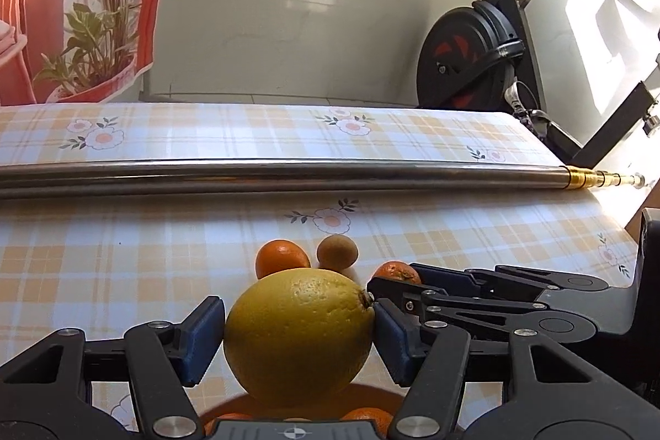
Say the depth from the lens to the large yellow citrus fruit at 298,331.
12.0 centimeters, roughly.
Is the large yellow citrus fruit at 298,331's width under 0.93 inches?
No.
